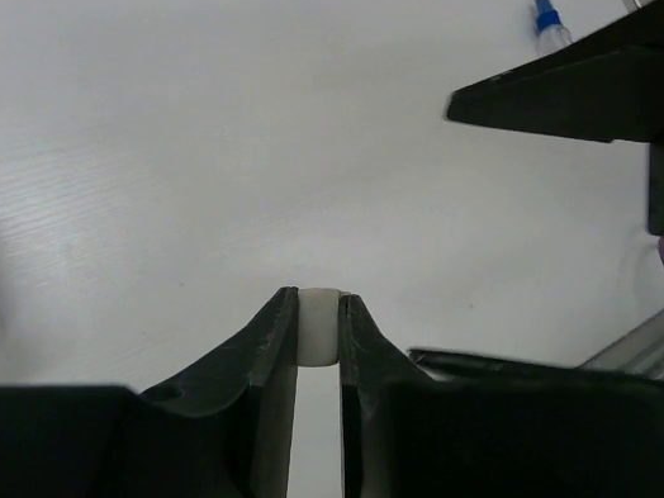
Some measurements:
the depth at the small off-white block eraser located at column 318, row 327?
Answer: ~14.6cm
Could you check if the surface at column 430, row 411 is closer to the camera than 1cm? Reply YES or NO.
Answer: NO
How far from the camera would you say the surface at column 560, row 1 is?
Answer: ~53.0cm
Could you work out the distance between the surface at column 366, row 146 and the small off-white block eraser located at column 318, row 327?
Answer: ~28.1cm
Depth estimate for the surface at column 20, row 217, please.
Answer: ~30.3cm
